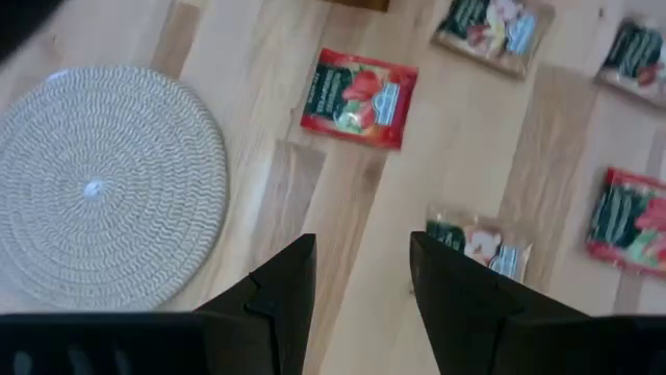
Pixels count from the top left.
Question: Along the approach direction, how far is the pale sachet at <479, 244> past the fingertips? Measure in inches. Tell me briefly.
Answer: Something like 4.5 in.

Question: Need the left-right offset of the round woven grey-white disc at <104, 188> wrt the fingertips. Measure in inches. Tell me briefly.
Answer: 7.2 in left, approximately.

Question: Compute the lateral displacement of the pale sachet at <479, 244> from the center of the fingertips. Measure in inches. Tell me briefly.
Answer: Estimate: 3.6 in right.

